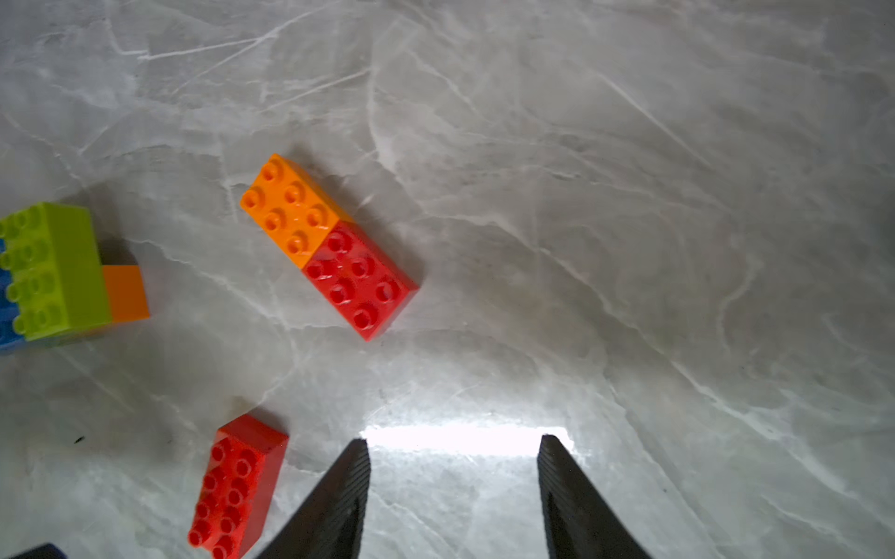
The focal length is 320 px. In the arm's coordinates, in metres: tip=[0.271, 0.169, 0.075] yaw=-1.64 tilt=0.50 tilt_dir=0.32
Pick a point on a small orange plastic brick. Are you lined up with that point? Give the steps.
Small orange plastic brick: at (287, 202)
Going straight down, the gripper lands at: (474, 383)
Gap right in the image ≈ -0.089 m
Gap up in the image ≈ 0.084 m
Image right, in the arm's axes = (cos(yaw), sin(yaw)) = (cos(-1.64), sin(-1.64)) = (-0.069, -0.998)
Image up, in the arm's axes = (-sin(yaw), cos(yaw)) = (0.998, -0.069)
Move = gap right × image right + gap up × image up = -0.089 × (-0.069, -0.998) + 0.084 × (0.998, -0.069) = (0.090, 0.083) m
New position = tip + move = (0.271, 0.169) + (0.090, 0.083) = (0.361, 0.252) m
Length of the move = √(0.090² + 0.083²) = 0.122 m
Lined up (within 0.02 m)? 0.122 ≥ 0.02, so no
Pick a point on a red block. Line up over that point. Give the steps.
Red block: at (250, 447)
Going straight down, the gripper lands at: (474, 383)
Gap right in the image ≈ -0.117 m
Gap up in the image ≈ -0.035 m
Image right, in the arm's axes = (cos(yaw), sin(yaw)) = (cos(-1.64), sin(-1.64)) = (-0.069, -0.998)
Image up, in the arm's axes = (-sin(yaw), cos(yaw)) = (0.998, -0.069)
Move = gap right × image right + gap up × image up = -0.117 × (-0.069, -0.998) + (-0.035) × (0.998, -0.069) = (-0.027, 0.119) m
New position = tip + move = (0.271, 0.169) + (-0.027, 0.119) = (0.244, 0.288) m
Length of the move = √((-0.027)² + 0.119²) = 0.122 m
Lined up before the move (within 0.02 m)? 0.122 ≥ 0.02, so no
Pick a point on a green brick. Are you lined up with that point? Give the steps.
Green brick: at (72, 299)
Going straight down, the gripper lands at: (474, 383)
Gap right in the image ≈ -0.208 m
Gap up in the image ≈ 0.038 m
Image right, in the arm's axes = (cos(yaw), sin(yaw)) = (cos(-1.64), sin(-1.64)) = (-0.069, -0.998)
Image up, in the arm's axes = (-sin(yaw), cos(yaw)) = (0.998, -0.069)
Move = gap right × image right + gap up × image up = -0.208 × (-0.069, -0.998) + 0.038 × (0.998, -0.069) = (0.052, 0.205) m
New position = tip + move = (0.271, 0.169) + (0.052, 0.205) = (0.323, 0.374) m
Length of the move = √(0.052² + 0.205²) = 0.211 m
Lined up (within 0.02 m)? 0.211 ≥ 0.02, so no
